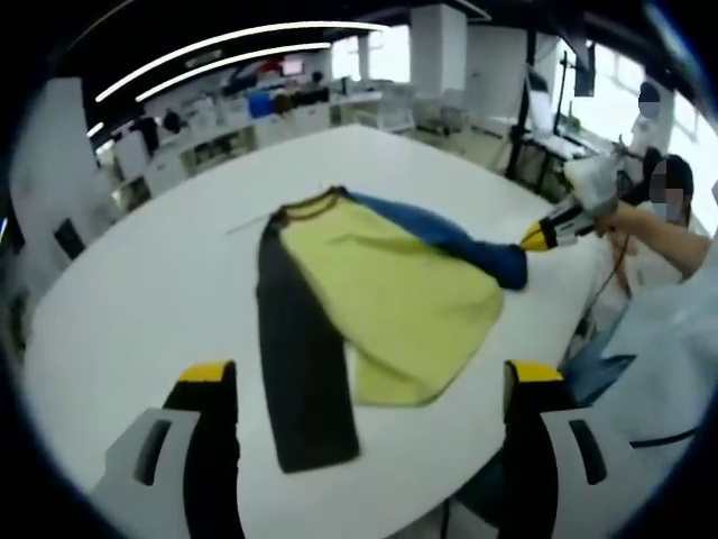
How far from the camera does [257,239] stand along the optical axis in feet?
1.406

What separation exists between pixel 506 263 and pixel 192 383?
381mm

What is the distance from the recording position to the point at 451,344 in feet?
0.862

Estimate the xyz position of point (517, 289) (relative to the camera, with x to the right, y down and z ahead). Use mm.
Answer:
(233, 40, 317)

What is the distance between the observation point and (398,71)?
155.60 inches

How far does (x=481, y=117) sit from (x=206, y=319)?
5.185m

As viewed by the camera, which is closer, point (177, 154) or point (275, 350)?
point (275, 350)

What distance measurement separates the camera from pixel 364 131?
3.169 feet

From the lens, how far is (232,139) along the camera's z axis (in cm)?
342.6

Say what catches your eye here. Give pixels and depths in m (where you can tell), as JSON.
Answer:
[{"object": "yellow garment", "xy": [387, 292], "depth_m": 0.323}, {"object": "dark sleeve", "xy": [301, 348], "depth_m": 0.266}, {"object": "white bench", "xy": [157, 303]}]

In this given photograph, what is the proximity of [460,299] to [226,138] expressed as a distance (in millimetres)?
4679

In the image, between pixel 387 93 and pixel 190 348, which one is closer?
pixel 190 348

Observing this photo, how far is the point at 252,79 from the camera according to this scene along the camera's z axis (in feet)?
12.509

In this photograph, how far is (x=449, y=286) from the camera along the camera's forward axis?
319 millimetres

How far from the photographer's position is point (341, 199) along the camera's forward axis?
19.73 inches

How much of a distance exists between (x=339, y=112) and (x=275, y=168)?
11.159 ft

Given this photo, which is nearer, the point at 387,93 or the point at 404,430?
the point at 404,430

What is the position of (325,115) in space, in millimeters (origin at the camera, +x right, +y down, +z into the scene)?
(-433, -1534, 2101)
